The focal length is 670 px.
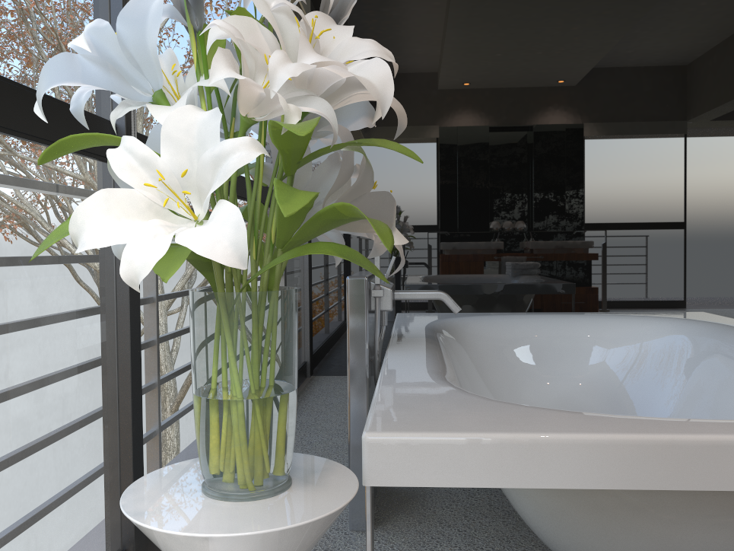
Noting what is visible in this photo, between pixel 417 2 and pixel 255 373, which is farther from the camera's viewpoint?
pixel 417 2

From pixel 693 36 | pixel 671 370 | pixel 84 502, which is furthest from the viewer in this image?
pixel 693 36

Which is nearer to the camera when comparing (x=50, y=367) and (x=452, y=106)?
(x=50, y=367)

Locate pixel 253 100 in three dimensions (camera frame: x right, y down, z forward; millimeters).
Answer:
(-124, -192, 736)

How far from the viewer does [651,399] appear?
254 cm

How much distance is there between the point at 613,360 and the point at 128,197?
2372 mm

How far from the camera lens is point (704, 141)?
4.00 meters

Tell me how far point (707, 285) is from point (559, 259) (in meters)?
0.89

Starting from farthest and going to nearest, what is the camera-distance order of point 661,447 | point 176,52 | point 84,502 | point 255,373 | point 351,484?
point 176,52
point 84,502
point 661,447
point 351,484
point 255,373

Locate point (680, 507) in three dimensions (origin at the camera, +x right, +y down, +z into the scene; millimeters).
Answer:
(576, 426, 1241)

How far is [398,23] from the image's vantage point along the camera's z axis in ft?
13.5

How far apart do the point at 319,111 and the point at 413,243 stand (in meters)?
3.41

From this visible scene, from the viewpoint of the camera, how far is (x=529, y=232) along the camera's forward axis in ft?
13.4

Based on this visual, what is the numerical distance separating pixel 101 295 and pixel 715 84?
143 inches

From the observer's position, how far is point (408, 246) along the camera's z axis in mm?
4152

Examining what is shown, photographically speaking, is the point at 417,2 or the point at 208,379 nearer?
the point at 208,379

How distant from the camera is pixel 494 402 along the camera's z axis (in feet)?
4.11

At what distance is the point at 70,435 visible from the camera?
1.96m

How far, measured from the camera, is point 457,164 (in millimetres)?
4110

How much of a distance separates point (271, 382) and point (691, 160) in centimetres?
386

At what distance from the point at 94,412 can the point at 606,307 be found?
290cm

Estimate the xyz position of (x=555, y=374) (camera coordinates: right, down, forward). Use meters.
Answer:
(0.76, 0.40, 2.73)

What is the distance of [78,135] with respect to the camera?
2.65 ft
